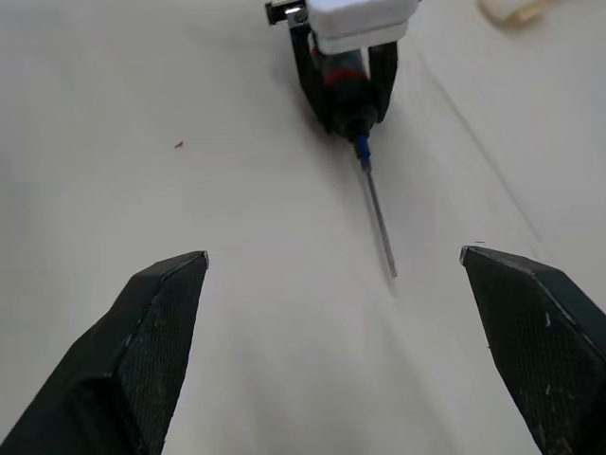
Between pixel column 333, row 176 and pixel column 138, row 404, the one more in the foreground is pixel column 138, row 404.
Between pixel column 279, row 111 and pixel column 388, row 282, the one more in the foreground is pixel column 388, row 282.
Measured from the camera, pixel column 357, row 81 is 25.1 centimeters away.
